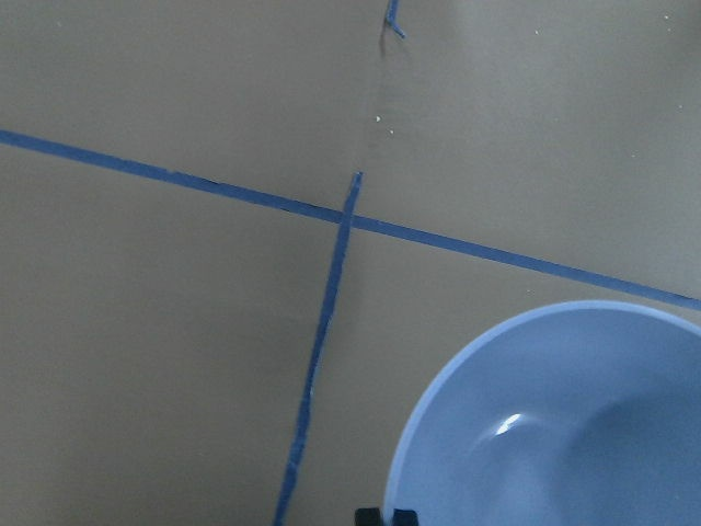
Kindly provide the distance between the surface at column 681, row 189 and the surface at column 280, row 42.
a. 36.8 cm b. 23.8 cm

a

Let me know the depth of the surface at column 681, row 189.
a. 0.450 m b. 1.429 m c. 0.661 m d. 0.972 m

a

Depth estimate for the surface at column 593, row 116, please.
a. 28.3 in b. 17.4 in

b

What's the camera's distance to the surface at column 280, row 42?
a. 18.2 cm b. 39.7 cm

b

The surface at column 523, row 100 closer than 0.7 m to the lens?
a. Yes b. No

a

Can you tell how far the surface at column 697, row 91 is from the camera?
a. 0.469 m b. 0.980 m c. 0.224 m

a

